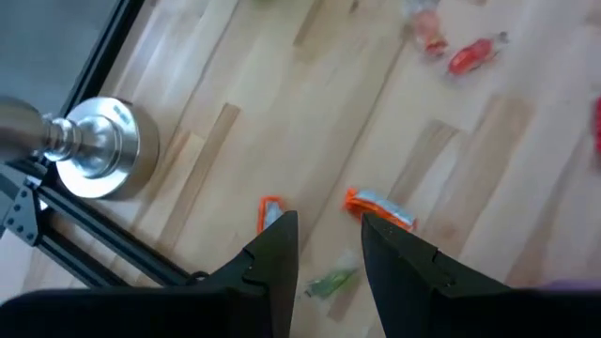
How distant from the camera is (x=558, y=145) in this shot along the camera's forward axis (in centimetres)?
28.5

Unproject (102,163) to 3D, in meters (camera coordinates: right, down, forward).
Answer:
(-0.233, -0.009, 0.351)

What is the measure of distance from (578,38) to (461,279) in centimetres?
35.9

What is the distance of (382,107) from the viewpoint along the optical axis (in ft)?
1.07

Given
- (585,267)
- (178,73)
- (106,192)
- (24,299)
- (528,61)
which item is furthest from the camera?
(178,73)

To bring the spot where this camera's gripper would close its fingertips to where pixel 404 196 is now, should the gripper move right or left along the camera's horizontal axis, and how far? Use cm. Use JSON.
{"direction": "right", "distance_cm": 9.4}

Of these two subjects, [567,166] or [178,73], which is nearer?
[567,166]

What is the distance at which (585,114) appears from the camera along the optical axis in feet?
0.93

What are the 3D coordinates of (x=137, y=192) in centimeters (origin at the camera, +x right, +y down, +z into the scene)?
(-21.0, 2.6, 38.4)

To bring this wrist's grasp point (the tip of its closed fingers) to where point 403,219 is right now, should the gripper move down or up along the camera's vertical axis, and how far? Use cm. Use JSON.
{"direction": "down", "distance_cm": 2.7}

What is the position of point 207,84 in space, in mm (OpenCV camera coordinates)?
(-120, -110, 378)

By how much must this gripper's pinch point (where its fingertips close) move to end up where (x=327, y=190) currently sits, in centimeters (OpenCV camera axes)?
(1.6, 0.1, 22.1)

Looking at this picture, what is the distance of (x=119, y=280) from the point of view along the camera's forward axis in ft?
1.22

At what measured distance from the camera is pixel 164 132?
1.264 feet

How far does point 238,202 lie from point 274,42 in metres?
0.19

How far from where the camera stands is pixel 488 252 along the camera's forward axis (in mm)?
289

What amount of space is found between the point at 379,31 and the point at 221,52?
0.631ft

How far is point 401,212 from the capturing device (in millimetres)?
300

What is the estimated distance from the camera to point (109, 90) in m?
0.41

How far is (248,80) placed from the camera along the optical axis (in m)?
0.37

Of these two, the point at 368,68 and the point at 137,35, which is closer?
the point at 368,68

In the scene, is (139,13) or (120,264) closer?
(120,264)

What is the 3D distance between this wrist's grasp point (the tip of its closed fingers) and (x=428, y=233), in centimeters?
22.9

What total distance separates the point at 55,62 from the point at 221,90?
1825 mm

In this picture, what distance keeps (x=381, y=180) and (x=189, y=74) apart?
272mm

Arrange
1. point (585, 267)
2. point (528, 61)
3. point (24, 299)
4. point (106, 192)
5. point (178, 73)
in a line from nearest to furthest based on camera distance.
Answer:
point (24, 299) → point (585, 267) → point (528, 61) → point (106, 192) → point (178, 73)
